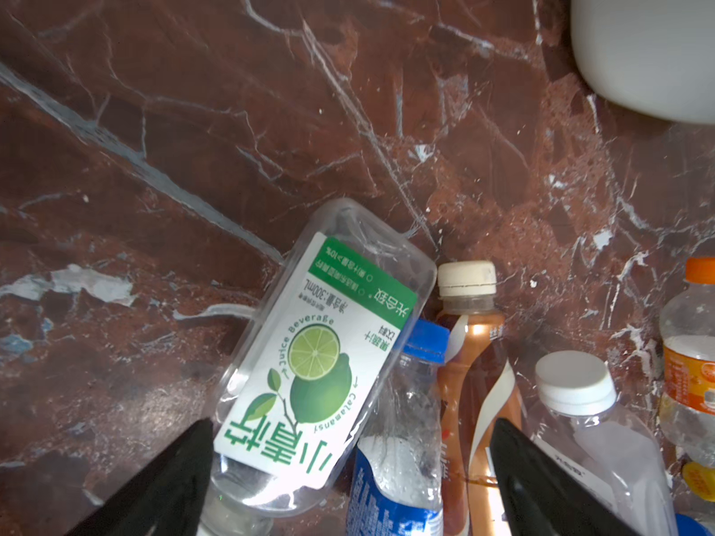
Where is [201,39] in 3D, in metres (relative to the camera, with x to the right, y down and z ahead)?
(-0.075, -0.102, 0.142)

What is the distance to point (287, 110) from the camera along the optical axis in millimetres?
157

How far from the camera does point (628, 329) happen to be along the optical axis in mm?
265

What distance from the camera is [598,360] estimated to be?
19.2cm

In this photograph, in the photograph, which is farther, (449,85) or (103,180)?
(449,85)

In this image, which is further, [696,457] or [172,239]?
[696,457]

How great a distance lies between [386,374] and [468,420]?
54 mm

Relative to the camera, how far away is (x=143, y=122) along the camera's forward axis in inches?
5.37

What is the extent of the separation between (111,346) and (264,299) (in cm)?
7.1

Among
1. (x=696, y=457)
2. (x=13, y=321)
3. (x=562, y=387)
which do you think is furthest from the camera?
(x=696, y=457)

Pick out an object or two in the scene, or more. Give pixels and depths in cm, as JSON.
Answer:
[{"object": "lime-label bottle", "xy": [318, 353], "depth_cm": 13.0}, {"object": "brown coffee bottle", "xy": [476, 371], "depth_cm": 16.2}, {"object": "blue-capped bottle", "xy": [402, 441], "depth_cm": 14.3}]

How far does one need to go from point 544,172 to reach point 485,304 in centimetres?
11.6

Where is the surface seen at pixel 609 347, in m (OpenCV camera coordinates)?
(0.212, 0.063, 0.258)

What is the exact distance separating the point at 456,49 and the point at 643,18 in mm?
101

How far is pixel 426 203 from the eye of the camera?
0.621 ft

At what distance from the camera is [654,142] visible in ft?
0.850

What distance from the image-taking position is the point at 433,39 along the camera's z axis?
18.3 cm

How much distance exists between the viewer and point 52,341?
0.130 m
